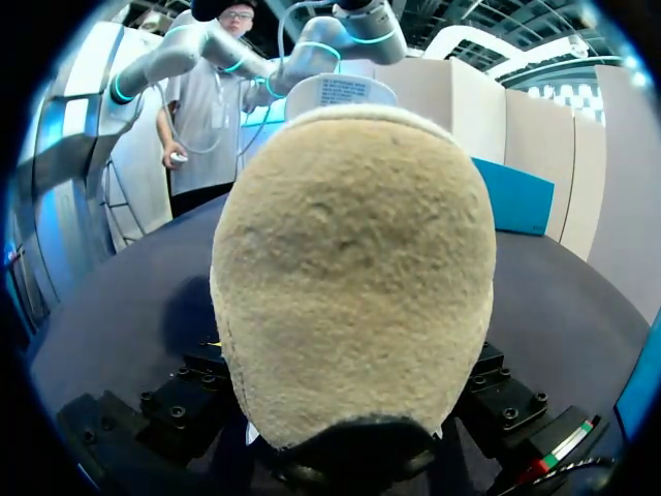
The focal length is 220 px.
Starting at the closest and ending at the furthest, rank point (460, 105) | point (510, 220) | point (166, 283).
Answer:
point (166, 283) < point (510, 220) < point (460, 105)

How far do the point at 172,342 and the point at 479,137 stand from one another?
6.934 feet

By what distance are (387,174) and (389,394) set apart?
4.8 centimetres

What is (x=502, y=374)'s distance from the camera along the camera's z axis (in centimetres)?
5.5

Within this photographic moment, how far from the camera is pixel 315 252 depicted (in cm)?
4.4

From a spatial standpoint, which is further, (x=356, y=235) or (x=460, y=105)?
(x=460, y=105)

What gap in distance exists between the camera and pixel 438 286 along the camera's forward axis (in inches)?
1.81

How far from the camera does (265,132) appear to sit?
1618mm

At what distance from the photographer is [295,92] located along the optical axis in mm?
105

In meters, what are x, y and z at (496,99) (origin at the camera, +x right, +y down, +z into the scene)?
(1.415, -1.445, 1.265)

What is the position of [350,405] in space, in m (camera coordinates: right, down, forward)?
(0.001, 0.034, 0.040)

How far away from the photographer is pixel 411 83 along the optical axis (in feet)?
4.42

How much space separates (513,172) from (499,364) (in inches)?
17.64

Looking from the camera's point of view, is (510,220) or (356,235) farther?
(510,220)

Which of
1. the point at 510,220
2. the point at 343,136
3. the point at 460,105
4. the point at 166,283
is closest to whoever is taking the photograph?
the point at 343,136

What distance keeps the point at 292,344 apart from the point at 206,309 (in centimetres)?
15.8

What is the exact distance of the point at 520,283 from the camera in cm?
20.3

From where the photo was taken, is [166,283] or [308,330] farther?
[166,283]

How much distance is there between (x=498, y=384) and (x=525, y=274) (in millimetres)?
257

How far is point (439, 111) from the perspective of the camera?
4.381ft

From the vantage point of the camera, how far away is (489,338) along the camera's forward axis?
0.440 ft

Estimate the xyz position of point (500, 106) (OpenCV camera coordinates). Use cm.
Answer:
(148.4, -140.5, 130.8)

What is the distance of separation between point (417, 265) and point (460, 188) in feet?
0.07
